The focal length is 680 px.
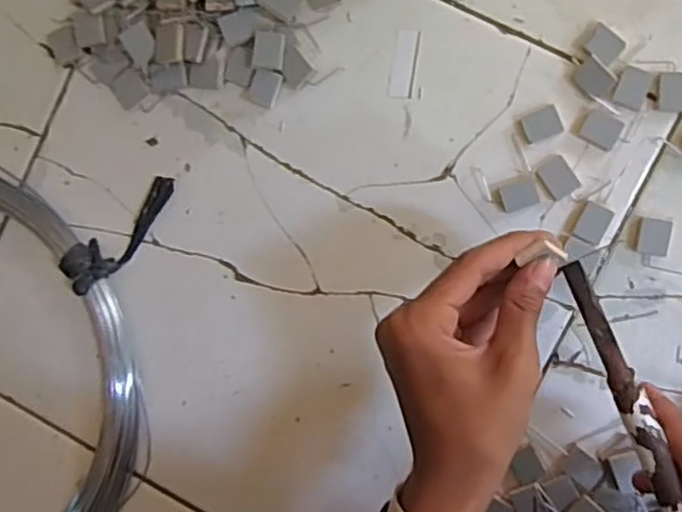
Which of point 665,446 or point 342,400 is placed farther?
point 342,400

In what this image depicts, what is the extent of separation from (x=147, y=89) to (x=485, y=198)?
0.820 ft

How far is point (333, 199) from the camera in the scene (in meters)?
0.47

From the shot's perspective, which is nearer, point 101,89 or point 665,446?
point 665,446

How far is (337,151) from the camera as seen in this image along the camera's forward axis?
473 millimetres

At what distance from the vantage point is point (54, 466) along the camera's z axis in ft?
1.73

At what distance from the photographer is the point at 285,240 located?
485 millimetres

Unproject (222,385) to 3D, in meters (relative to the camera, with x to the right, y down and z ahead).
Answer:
(-0.083, 0.093, 0.503)

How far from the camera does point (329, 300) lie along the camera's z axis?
481 mm

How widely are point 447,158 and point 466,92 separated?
46 mm

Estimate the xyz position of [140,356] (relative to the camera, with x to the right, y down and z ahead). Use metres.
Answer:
(-0.142, 0.072, 0.509)

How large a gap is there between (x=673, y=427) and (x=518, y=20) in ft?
0.89

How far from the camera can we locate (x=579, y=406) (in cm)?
44.4

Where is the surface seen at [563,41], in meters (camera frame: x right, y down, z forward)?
(0.146, -0.140, 0.431)

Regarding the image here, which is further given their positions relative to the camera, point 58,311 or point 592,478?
point 58,311

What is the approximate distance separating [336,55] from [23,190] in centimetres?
25.3

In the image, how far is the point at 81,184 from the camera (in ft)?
1.71

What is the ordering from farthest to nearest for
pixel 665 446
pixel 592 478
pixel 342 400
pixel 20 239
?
pixel 20 239 → pixel 342 400 → pixel 592 478 → pixel 665 446

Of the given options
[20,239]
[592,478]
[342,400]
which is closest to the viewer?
[592,478]

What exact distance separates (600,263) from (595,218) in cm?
3.0

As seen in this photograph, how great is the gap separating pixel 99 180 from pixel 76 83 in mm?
72

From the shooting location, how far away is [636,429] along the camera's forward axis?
0.32 meters

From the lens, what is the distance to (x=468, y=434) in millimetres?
316
